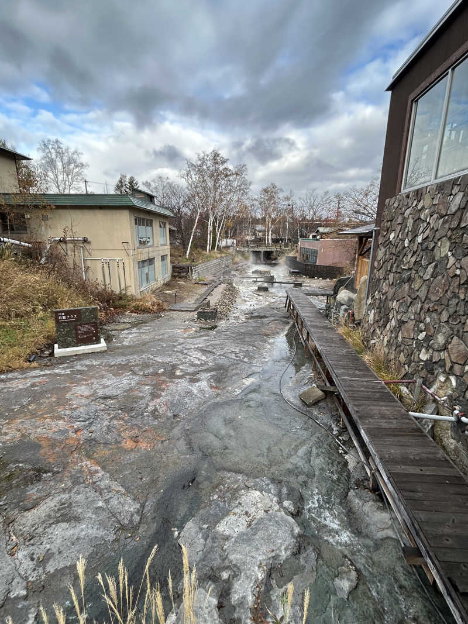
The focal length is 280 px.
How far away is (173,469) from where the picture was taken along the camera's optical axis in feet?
13.0

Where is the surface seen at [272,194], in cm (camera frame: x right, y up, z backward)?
(721, 2180, -5262)

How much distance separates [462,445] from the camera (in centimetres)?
355

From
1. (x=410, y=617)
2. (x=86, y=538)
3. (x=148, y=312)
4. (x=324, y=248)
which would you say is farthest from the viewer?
(x=324, y=248)

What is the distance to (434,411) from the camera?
412cm

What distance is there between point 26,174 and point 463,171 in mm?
19132

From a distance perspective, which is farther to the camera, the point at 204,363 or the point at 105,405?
the point at 204,363

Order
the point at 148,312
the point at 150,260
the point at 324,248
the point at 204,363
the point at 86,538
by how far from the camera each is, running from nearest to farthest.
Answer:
1. the point at 86,538
2. the point at 204,363
3. the point at 148,312
4. the point at 150,260
5. the point at 324,248

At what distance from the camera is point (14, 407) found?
515cm

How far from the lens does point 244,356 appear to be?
829 cm

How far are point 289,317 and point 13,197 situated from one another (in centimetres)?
1328

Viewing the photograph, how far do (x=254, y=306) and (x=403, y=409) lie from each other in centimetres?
1161

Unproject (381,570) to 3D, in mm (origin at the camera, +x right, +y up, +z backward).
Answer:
(1459, -2554, -2803)

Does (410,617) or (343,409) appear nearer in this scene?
(410,617)

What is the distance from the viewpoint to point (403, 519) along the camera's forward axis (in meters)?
2.85

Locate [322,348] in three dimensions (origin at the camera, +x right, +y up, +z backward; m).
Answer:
(2.17, -0.90, -6.94)

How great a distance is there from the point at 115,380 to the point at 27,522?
3409 mm

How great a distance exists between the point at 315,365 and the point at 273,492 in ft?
14.3

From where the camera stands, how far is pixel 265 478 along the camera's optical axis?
3.86 meters

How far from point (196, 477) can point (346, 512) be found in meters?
1.92

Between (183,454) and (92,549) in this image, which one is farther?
(183,454)

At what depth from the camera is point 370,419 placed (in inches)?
164

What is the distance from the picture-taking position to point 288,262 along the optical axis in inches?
1261
